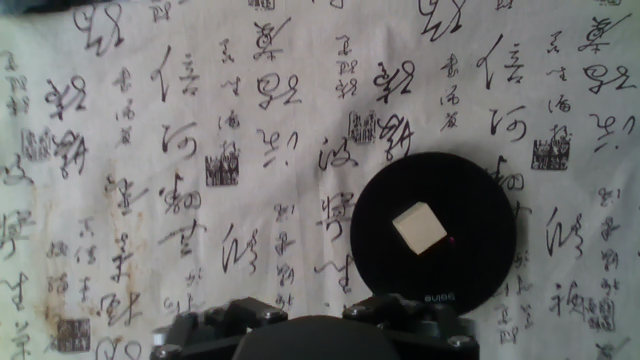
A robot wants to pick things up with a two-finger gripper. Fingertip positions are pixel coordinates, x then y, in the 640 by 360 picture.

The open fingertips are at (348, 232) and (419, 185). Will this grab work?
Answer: No

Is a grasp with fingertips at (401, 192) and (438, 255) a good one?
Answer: Yes

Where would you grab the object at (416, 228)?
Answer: [[390, 242], [440, 210]]

